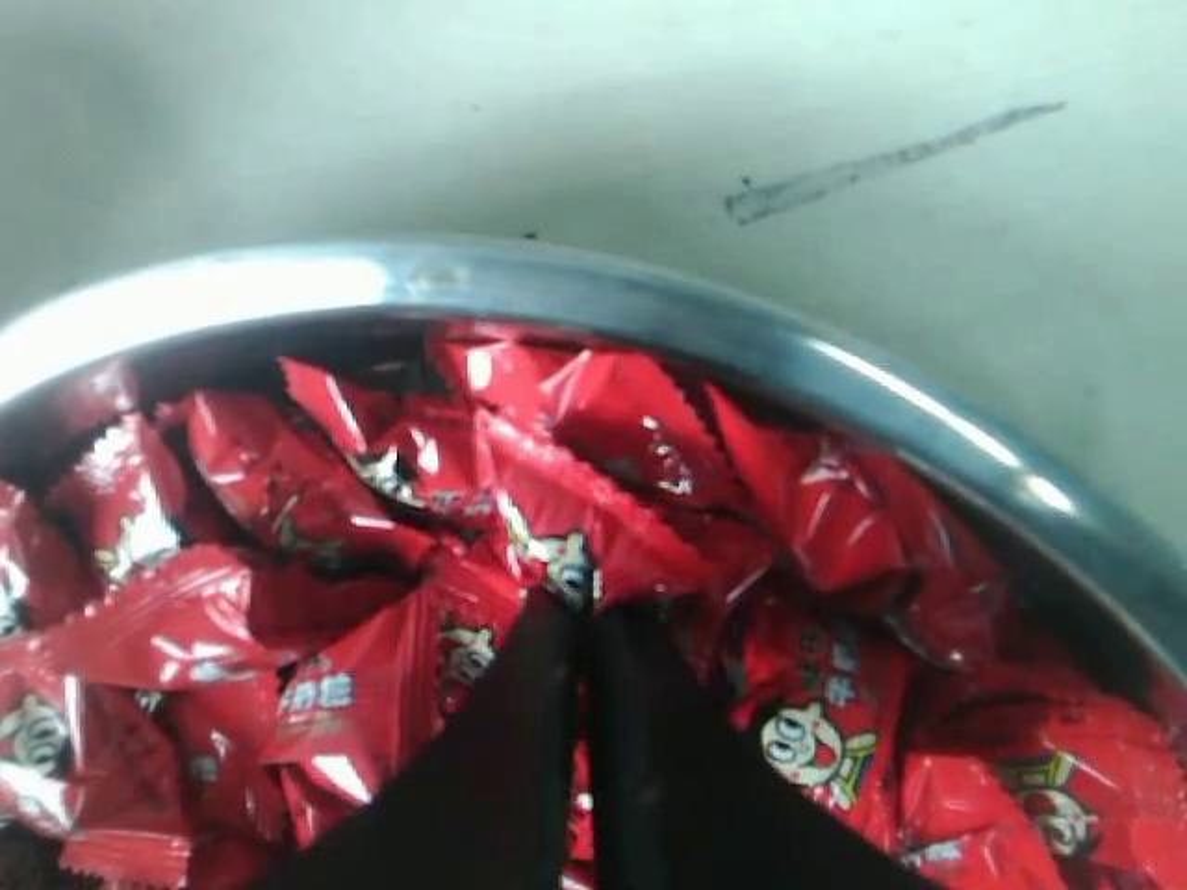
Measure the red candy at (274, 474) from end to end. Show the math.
Real span: about 3.2 cm
Edges: (193, 401), (364, 557)
Span in pixels = sqrt((364 - 193)^2 + (557 - 401)^2) = 231 px
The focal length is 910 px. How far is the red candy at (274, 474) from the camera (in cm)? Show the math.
Depth = focal length * real span / span in pixels = 910 * 3.2 / 231 = 12.6 cm
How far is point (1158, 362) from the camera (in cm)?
12.1
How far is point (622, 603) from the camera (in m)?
0.107
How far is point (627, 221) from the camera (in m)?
0.128
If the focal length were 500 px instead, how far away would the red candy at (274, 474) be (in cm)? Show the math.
Depth = focal length * real span / span in pixels = 500 * 3.2 / 231 = 6.9 cm
